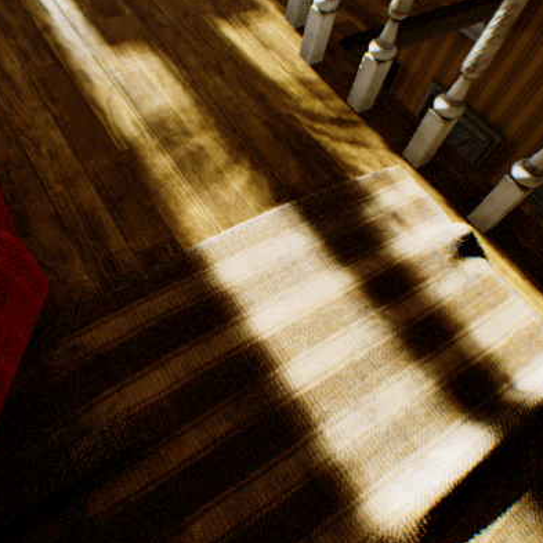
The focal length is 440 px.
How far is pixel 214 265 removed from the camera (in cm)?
133

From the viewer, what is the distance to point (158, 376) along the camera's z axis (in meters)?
1.13

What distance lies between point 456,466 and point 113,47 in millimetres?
1903

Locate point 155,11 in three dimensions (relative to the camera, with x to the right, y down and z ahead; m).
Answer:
(-0.54, -1.21, 1.93)

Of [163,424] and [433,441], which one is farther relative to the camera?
[433,441]

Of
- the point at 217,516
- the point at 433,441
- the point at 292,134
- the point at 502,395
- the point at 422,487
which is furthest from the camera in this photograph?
the point at 292,134

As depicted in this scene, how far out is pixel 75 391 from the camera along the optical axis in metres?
1.09

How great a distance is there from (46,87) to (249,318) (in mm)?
1199

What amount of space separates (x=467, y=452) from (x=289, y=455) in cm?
44

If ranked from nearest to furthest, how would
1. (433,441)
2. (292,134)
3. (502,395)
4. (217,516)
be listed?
(217,516)
(433,441)
(502,395)
(292,134)

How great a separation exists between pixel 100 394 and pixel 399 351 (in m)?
0.81

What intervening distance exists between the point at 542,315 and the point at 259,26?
1.67m

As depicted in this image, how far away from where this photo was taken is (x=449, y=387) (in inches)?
50.2

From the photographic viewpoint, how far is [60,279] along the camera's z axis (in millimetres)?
1243

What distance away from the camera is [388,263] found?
142cm

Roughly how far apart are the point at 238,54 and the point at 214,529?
1.75 meters

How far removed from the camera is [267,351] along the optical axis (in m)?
1.22

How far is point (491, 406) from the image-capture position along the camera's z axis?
49.8 inches

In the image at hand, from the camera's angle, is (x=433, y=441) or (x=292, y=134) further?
(x=292, y=134)

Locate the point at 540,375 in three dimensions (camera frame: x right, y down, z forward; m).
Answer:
(0.76, 0.29, 1.33)

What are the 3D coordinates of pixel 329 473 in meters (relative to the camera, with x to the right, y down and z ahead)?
(0.13, 0.48, 1.11)

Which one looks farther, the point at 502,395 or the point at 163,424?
the point at 502,395

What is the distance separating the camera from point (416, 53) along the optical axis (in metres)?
3.65
